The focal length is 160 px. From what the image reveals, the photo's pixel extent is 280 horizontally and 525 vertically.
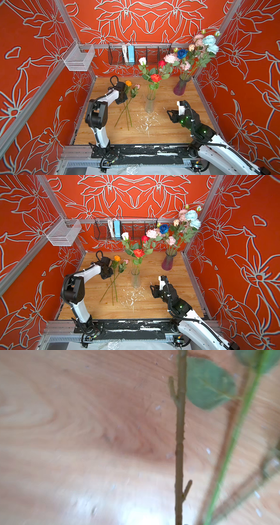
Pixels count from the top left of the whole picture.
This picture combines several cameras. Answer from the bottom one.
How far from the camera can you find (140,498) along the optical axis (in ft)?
0.437

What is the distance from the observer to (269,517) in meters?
0.124

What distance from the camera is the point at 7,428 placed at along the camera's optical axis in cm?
13.5

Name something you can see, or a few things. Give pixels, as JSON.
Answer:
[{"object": "thin olive-green stem", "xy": [179, 431]}]

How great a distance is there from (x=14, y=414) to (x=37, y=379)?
0.028 metres

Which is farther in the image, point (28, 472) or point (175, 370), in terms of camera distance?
point (28, 472)

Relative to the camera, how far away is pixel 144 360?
119 millimetres

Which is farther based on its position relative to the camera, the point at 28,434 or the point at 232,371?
the point at 28,434

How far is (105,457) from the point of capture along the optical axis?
132 millimetres

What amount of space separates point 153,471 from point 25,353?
0.115m

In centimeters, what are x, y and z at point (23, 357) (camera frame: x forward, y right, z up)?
(12.8, -7.4, 4.9)

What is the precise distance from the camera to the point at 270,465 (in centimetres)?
11.8

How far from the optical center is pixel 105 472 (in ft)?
0.437

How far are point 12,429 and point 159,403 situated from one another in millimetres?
105

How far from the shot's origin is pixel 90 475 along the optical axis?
0.135 metres

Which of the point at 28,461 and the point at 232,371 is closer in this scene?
the point at 232,371

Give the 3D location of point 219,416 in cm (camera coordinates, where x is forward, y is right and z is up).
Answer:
(11.8, 6.5, 1.6)

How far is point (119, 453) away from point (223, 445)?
0.086 m
